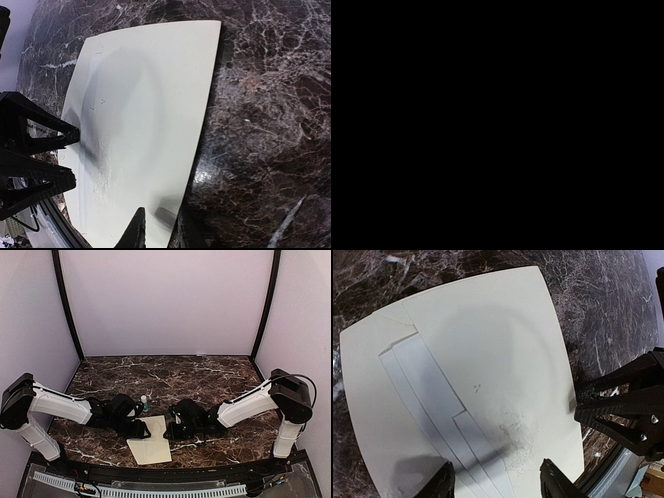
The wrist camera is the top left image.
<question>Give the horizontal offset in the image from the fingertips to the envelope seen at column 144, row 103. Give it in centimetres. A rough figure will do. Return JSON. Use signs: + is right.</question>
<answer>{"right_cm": -1}</answer>
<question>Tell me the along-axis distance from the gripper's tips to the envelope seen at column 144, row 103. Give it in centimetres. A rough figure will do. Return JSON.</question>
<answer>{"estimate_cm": 4}</answer>
